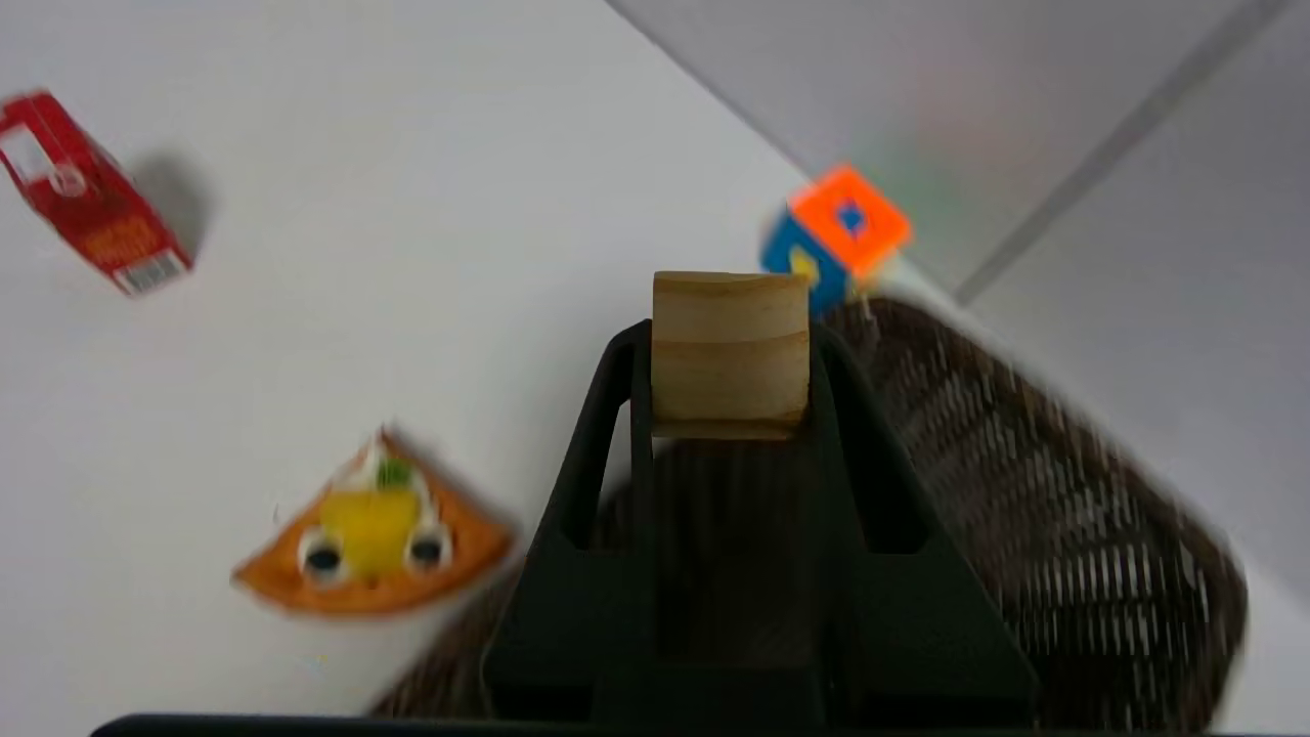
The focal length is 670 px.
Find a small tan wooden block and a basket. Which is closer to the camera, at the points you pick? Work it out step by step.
Small tan wooden block: at (730, 318), depth ≈ 11.7 cm
Basket: at (1111, 581), depth ≈ 29.1 cm
Depths: 11.7 < 29.1
Closer to the camera: small tan wooden block
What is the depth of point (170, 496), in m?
0.31
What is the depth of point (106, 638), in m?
0.28
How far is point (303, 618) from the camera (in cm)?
29.8
